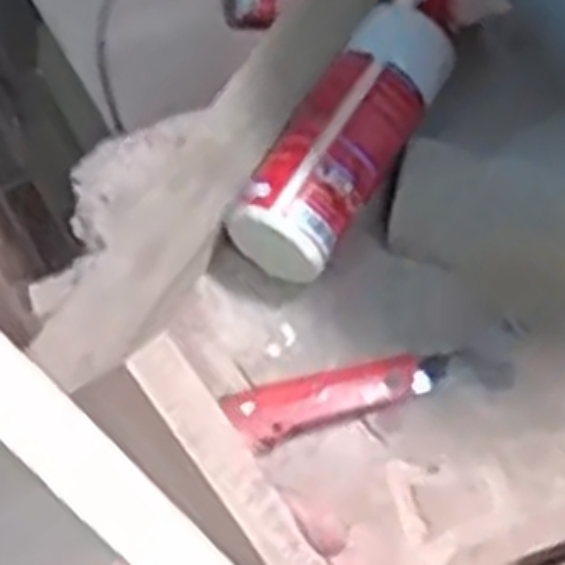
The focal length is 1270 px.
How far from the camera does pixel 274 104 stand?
0.803m

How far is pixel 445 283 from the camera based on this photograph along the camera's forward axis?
0.769m

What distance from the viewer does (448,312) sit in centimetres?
76.2

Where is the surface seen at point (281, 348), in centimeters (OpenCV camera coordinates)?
(-0.1, 4.0, 76.9)

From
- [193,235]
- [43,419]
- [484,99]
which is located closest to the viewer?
[43,419]

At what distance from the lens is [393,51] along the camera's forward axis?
0.796 metres

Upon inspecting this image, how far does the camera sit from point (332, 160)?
753 millimetres

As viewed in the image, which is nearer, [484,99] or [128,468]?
[128,468]

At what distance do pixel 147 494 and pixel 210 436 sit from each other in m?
0.035

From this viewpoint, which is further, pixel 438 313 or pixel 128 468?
pixel 438 313

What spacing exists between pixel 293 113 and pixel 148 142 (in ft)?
0.332

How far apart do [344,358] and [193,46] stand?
23.89 inches

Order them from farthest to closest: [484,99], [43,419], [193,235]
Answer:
[484,99], [193,235], [43,419]

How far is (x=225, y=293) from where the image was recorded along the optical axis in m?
0.794

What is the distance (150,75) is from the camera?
128.5 centimetres

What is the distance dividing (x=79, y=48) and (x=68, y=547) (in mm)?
1070

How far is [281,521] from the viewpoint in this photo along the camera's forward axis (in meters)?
0.407

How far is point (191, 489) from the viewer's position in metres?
0.389

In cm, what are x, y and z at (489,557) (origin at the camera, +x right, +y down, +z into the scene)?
(11.8, 15.7, 71.6)

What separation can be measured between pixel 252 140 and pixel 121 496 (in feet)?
1.528

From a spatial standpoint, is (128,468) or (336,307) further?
(336,307)

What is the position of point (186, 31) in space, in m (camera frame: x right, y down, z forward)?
(-0.096, -0.250, 1.284)

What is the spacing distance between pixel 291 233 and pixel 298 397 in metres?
0.096
